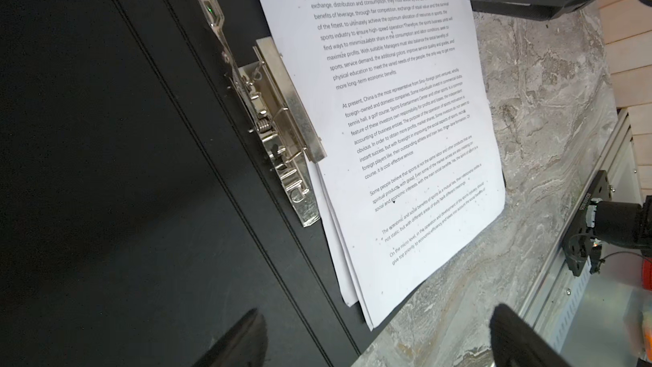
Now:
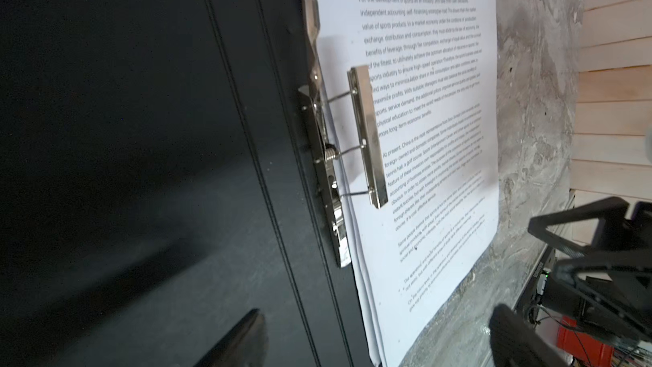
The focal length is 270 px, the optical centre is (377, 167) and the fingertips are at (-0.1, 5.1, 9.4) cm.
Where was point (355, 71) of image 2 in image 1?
[257, 45]
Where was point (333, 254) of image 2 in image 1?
[293, 211]
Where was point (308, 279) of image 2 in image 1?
[272, 237]
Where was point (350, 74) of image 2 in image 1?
[255, 46]
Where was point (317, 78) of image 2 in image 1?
[229, 60]
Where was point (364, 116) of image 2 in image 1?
[277, 82]
